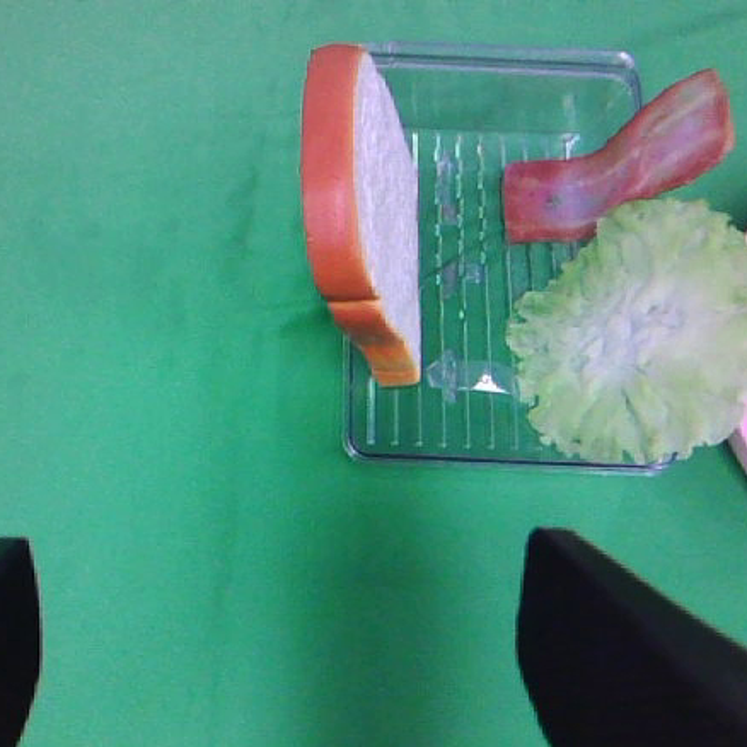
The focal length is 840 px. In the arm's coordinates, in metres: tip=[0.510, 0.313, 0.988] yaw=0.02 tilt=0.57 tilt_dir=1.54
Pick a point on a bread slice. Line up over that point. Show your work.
Bread slice: pixel (357, 161)
Spot straight below the gripper: (245, 563)
Error right in the picture: about 0.034 m
Error up in the picture: about 0.135 m
Picture right, in the arm's axes = (cos(yaw), sin(yaw)) = (cos(0.02), sin(0.02)) = (1.000, 0.020)
Picture up, in the arm's axes = (-sin(yaw), cos(yaw)) = (-0.020, 1.000)
Move = error right * picture right + error up * picture up = 0.034 * (1.000, 0.020) + 0.135 * (-0.020, 1.000) = (0.031, 0.136) m
New position = tip + move = (0.510, 0.313) + (0.031, 0.136) = (0.541, 0.449) m
Distance to move = sqrt(0.031^2 + 0.136^2) = 0.139 m
Lined up to begin with (within 0.02 m)? 0.139 >= 0.02, so no
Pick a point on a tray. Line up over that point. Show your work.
Tray: pixel (478, 106)
Spot straight below the gripper: (245, 563)
Error right in the picture: about 0.110 m
Error up in the picture: about 0.221 m
Picture right, in the arm's axes = (cos(yaw), sin(yaw)) = (cos(0.02), sin(0.02)) = (1.000, 0.020)
Picture up, in the arm's axes = (-sin(yaw), cos(yaw)) = (-0.020, 1.000)
Move = error right * picture right + error up * picture up = 0.110 * (1.000, 0.020) + 0.221 * (-0.020, 1.000) = (0.106, 0.223) m
New position = tip + move = (0.510, 0.313) + (0.106, 0.223) = (0.616, 0.536) m
Distance to move = sqrt(0.106^2 + 0.223^2) = 0.247 m
Lined up to begin with (within 0.02 m)? 0.247 >= 0.02, so no
